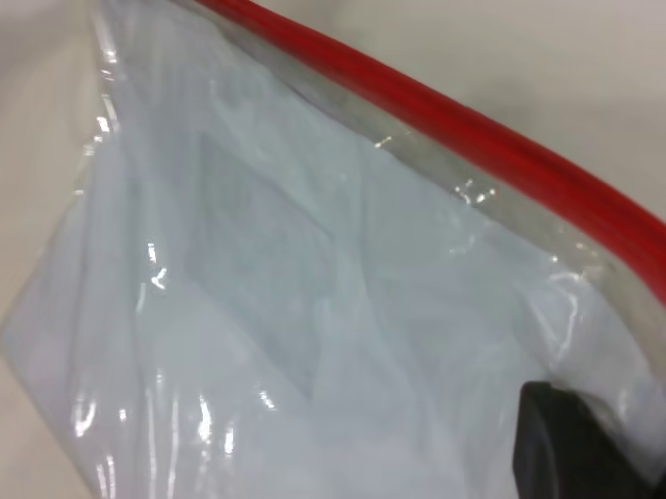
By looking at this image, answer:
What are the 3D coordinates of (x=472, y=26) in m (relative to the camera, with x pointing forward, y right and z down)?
(0.279, 0.064, -0.100)

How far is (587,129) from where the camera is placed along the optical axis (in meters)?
0.238

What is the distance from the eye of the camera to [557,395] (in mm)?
116

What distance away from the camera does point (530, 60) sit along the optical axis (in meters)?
0.259

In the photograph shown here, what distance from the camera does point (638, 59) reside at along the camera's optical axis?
23.9 cm

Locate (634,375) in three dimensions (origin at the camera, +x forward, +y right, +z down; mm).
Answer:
(192, 92, 36)

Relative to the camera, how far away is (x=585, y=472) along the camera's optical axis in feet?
0.302

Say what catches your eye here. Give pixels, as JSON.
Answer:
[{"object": "bag", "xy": [261, 312]}, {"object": "red zipper", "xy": [468, 125]}]

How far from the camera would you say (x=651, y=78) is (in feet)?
0.766

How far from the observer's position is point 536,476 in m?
0.108

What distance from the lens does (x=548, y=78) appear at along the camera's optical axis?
0.252 meters
